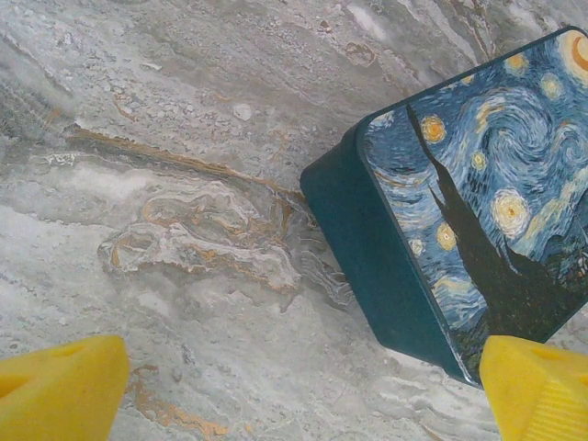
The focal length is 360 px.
Query: Which of the spot at (200, 233) or the spot at (502, 282) is the shorter distance from the camera?
Result: the spot at (502, 282)
Query: In three-dimensional space, how far apart are the spot at (333, 345) and the spot at (502, 282)?
Result: approximately 9.7 cm
Query: Depth to the spot at (158, 306), please.
Result: approximately 18.2 cm
Query: What's the camera's distance to the spot at (492, 239)?
Result: approximately 16.2 cm
Query: Tell me the distance between the spot at (200, 233) and the spot at (177, 324).
Result: approximately 4.8 cm
Query: Tell me the distance from the viewpoint to the spot at (280, 378).
Result: approximately 19.8 cm
Query: If you stretched a string from the spot at (158, 306) straight to the spot at (492, 239), how long would it be?
Result: approximately 16.4 cm
